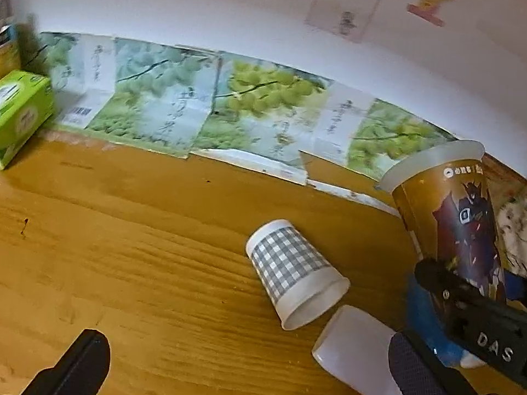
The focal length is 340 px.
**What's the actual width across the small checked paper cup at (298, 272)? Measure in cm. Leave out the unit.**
5.8

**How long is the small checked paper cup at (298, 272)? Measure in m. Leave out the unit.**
0.103

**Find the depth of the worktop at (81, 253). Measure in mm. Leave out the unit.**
307

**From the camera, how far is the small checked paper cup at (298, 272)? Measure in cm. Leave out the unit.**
27.1

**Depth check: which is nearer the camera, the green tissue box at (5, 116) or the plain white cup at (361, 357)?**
plain white cup

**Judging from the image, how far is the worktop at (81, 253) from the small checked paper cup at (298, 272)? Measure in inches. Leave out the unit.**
8.2

